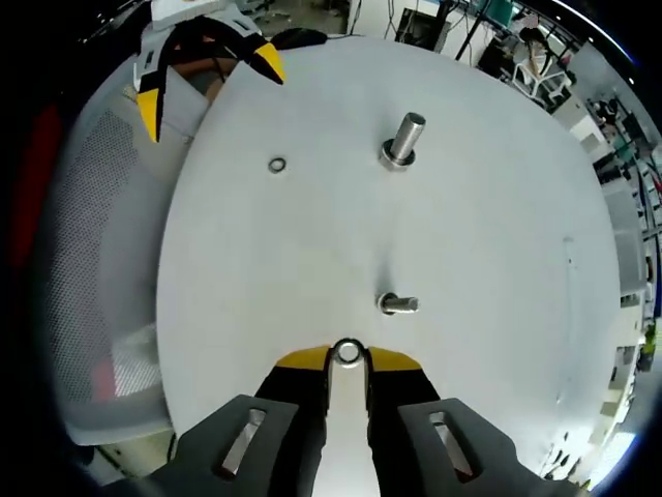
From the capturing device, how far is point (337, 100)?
0.761ft

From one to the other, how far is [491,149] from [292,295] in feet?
1.087

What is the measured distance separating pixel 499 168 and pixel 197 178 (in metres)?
0.387

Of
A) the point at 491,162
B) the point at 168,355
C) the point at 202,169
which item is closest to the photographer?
the point at 168,355

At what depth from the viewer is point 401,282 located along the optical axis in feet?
0.611

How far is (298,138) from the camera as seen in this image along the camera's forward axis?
21.3cm

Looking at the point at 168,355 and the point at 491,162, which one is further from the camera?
the point at 491,162

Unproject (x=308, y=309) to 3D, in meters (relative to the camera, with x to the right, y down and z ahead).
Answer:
(-0.025, 0.046, 0.176)

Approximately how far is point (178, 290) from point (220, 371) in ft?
0.285

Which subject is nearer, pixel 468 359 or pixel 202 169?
pixel 468 359

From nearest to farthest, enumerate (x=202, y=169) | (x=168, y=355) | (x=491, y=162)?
(x=168, y=355)
(x=202, y=169)
(x=491, y=162)

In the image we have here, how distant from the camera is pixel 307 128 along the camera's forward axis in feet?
0.713

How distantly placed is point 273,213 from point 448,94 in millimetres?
339

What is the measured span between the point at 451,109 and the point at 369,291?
30.0cm

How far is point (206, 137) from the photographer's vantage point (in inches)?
8.29

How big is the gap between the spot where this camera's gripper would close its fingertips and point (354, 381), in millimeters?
62

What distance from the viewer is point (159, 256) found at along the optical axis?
0.194 meters

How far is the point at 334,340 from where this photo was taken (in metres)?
0.172

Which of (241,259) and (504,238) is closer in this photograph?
(241,259)

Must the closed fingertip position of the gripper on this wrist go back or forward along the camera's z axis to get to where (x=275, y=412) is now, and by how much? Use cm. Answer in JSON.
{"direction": "back", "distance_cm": 7.0}

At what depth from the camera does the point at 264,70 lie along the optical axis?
149 mm

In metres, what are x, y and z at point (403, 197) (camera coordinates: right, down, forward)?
(0.064, -0.055, 0.205)

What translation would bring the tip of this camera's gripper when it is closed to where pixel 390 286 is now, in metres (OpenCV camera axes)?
(0.040, -0.033, 0.059)

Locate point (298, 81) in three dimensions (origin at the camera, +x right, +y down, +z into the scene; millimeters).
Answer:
(-58, -245, 240)

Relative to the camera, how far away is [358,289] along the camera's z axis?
182 millimetres

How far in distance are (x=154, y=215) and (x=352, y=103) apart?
0.280 meters

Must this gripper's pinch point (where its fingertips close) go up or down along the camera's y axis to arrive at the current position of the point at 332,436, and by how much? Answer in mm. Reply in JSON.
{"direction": "down", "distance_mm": 106}
